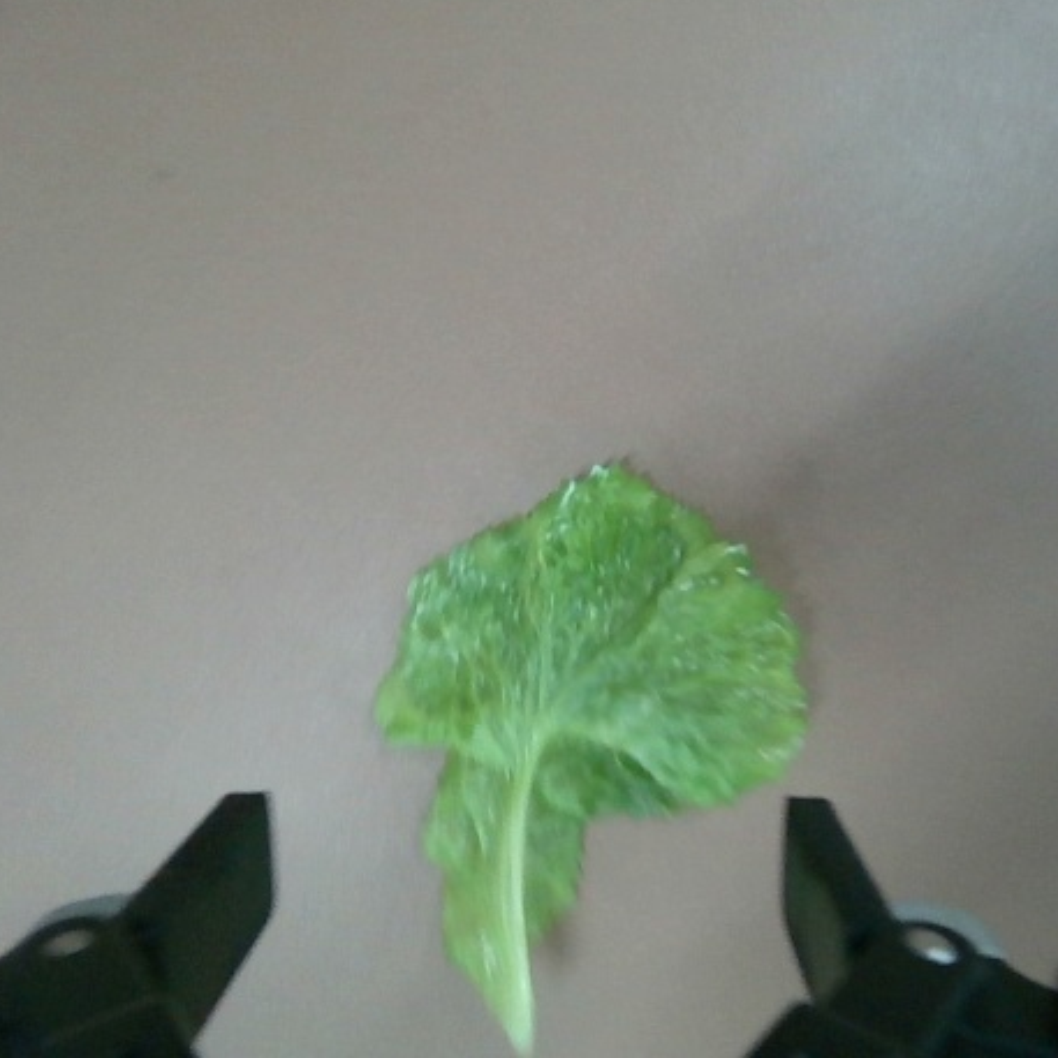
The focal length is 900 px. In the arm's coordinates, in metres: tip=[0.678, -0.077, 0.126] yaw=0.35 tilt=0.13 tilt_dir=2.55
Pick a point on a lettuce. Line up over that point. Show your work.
Lettuce: pixel (600, 654)
Spot straight below the gripper: (578, 721)
Gap right in the picture ~ 0.008 m
Gap up in the picture ~ 0.021 m
Picture right, in the arm's axes = (cos(yaw), sin(yaw)) = (cos(0.35), sin(0.35)) = (0.939, 0.343)
Picture up, in the arm's axes = (-sin(yaw), cos(yaw)) = (-0.343, 0.939)
Move = gap right * picture right + gap up * picture up = 0.008 * (0.939, 0.343) + 0.021 * (-0.343, 0.939) = (0.000, 0.022) m
Goal = tip + move = (0.678, -0.077) + (0.000, 0.022) = (0.678, -0.055) m
Distance to move = sqrt(0.000**2 + 0.022**2) = 0.022 m
Lined up already (within 0.02 m)? 0.022 >= 0.02, so no
